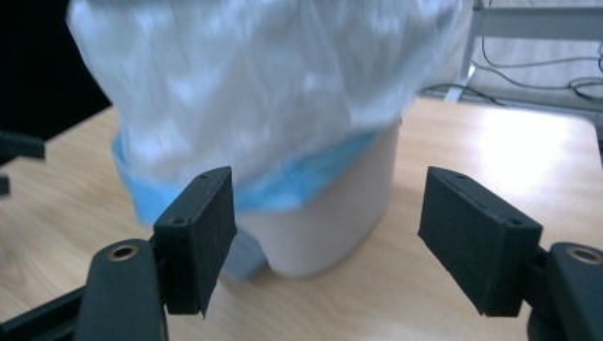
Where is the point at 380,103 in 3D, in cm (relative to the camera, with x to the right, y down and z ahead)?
(4.5, -3.8, 17.5)

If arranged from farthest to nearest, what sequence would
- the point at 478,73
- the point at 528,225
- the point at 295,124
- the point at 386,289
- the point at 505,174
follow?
the point at 478,73 → the point at 505,174 → the point at 386,289 → the point at 295,124 → the point at 528,225

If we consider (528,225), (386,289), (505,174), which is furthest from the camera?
(505,174)

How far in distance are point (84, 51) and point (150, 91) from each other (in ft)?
0.193

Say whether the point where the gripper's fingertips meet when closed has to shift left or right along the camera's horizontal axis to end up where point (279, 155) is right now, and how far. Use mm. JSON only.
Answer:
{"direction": "left", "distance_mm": 20}

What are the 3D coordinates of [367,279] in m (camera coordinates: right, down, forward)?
(0.059, 0.097, 0.275)

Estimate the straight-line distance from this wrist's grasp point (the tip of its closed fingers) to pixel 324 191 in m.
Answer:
0.104

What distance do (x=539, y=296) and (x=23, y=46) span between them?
50.34 inches

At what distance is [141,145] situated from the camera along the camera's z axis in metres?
0.157

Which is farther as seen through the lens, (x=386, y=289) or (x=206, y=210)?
(x=386, y=289)

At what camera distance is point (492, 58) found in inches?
74.71

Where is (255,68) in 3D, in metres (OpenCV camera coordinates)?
(-0.019, -0.043, 0.131)

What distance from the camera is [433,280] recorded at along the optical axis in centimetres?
26.5

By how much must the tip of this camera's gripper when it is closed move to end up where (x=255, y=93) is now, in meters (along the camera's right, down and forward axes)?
(-0.029, -0.041, 0.025)

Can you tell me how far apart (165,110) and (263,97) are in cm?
4.9

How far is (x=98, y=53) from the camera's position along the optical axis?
0.534 feet

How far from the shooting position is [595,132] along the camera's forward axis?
375 mm

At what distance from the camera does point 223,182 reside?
0.088 m

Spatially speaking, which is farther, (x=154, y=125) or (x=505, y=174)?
(x=505, y=174)

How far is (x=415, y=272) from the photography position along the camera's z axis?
27.3 cm

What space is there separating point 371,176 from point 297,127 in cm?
12.6

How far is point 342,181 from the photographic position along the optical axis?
0.224 m

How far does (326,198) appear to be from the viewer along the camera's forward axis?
22.2 centimetres

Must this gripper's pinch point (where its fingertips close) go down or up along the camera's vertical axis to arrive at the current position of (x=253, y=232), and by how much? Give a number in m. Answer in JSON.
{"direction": "down", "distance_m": 0.043}

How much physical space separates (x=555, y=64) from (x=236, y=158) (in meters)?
2.253

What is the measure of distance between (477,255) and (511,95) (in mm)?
1863

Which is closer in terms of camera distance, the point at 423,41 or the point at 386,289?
the point at 423,41
